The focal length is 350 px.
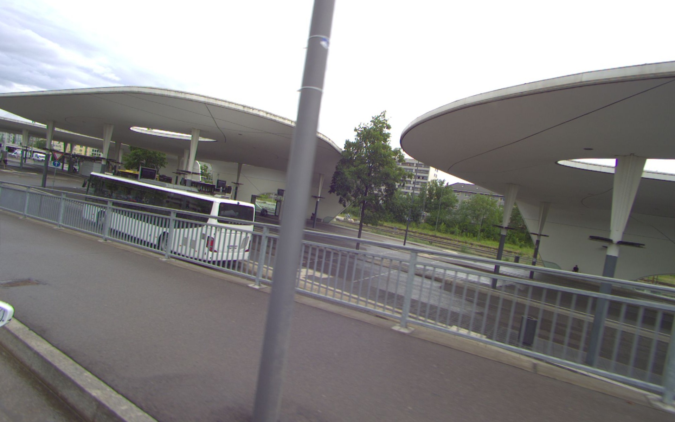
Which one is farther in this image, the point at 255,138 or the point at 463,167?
the point at 255,138

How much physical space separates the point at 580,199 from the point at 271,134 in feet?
69.2

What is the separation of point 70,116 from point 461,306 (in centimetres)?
3136

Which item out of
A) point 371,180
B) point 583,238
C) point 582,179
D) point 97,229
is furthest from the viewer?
point 583,238

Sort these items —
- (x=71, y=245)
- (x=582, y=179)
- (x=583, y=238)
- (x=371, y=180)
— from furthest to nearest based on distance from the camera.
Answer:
(x=583, y=238)
(x=371, y=180)
(x=582, y=179)
(x=71, y=245)

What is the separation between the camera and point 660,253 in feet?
111

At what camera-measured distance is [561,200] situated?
87.1ft

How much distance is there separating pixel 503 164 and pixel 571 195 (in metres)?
9.84

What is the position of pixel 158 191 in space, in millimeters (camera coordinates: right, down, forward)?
(-9212, -1399, 17720)

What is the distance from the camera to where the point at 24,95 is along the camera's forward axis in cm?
2543

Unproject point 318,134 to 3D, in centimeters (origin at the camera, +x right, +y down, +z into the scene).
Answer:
(-13, -50, 210)

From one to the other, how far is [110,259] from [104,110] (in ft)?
69.5

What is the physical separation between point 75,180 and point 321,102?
73828 millimetres

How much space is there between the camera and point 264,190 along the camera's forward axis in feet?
202

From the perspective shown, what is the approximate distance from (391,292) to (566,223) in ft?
98.9

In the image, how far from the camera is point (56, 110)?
26607 millimetres

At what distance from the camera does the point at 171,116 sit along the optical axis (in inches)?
780

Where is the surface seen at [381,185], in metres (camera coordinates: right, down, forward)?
(3.00, -2.43, 24.76)

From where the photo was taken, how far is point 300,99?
6.71 feet

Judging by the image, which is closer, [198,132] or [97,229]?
[97,229]

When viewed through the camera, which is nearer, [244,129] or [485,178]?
[244,129]

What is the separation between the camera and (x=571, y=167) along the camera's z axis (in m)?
17.4

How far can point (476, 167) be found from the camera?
59.5 feet
